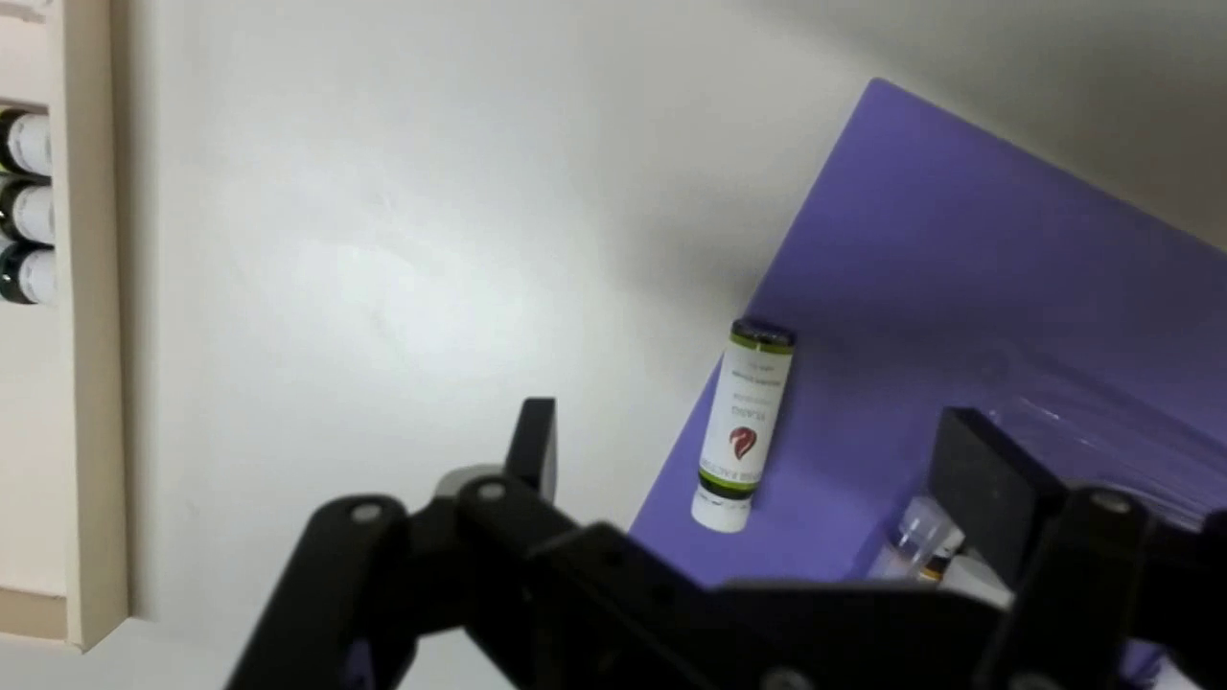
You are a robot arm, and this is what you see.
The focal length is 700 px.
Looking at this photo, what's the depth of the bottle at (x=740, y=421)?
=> Roughly 25.4 centimeters
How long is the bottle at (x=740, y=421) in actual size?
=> Roughly 8.2 centimeters
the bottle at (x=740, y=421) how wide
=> Roughly 2.4 centimeters
